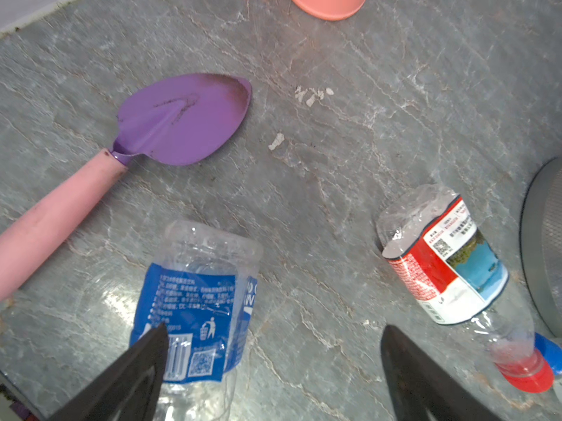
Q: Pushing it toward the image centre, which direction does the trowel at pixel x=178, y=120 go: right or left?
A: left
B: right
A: B
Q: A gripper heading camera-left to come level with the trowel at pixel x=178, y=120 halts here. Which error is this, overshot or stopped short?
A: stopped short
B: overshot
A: A
